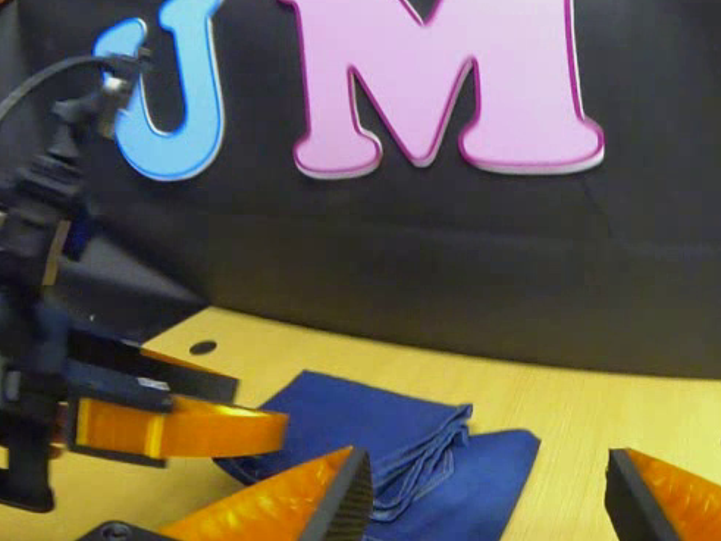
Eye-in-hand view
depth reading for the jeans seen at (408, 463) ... 17.0 in
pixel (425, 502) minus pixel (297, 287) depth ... -15.7 in
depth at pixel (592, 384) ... 21.6 in
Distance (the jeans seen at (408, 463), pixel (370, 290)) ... 12.5 in
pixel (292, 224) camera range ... 27.1 in
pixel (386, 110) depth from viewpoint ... 20.2 in
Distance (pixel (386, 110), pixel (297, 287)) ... 15.0 in
